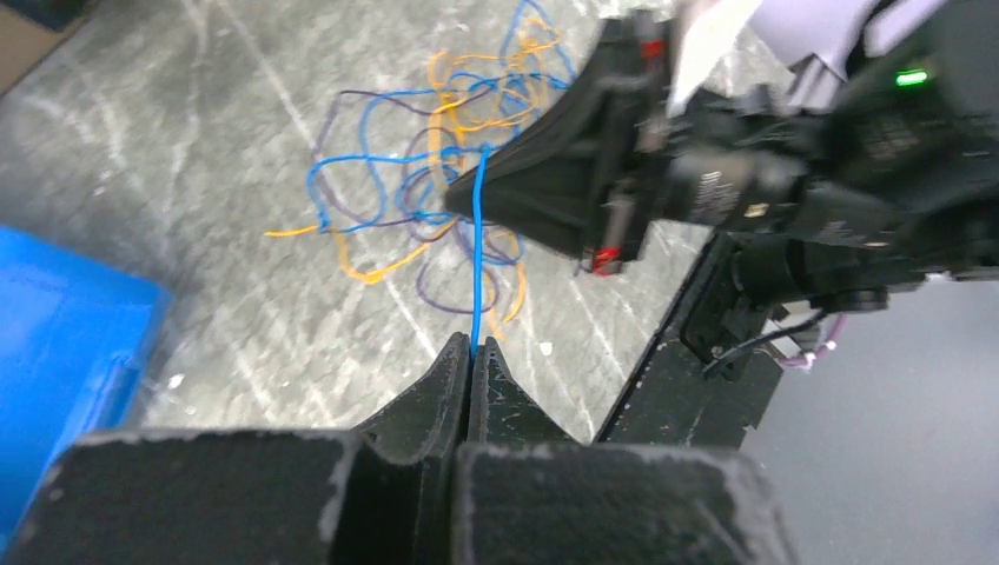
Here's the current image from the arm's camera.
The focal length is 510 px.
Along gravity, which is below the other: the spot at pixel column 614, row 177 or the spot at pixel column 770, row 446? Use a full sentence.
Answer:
The one that's lower is the spot at pixel column 770, row 446.
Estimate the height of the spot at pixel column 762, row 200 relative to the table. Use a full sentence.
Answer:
Measured up from the table, the spot at pixel column 762, row 200 is at 20.6 centimetres.
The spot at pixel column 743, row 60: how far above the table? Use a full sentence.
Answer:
Relative to the table, the height of the spot at pixel column 743, row 60 is 0.0 centimetres.
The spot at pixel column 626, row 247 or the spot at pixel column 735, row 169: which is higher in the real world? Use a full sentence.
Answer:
Of the spot at pixel column 626, row 247 and the spot at pixel column 735, row 169, the spot at pixel column 735, row 169 is higher.
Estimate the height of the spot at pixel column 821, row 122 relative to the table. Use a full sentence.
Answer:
Relative to the table, the height of the spot at pixel column 821, row 122 is 22.4 centimetres.
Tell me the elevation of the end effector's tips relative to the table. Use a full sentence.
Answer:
To bring its tips level with the table, the hand must descend 20.9 centimetres.
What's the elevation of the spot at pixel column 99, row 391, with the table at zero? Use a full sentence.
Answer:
The spot at pixel column 99, row 391 is 5.7 centimetres above the table.
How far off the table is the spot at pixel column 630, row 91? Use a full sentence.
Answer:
Relative to the table, the height of the spot at pixel column 630, row 91 is 21.3 centimetres.
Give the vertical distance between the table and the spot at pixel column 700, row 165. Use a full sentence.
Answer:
Relative to the table, the height of the spot at pixel column 700, row 165 is 20.2 centimetres.
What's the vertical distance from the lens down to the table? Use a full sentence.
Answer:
The lens's height over the table is 35.1 centimetres.
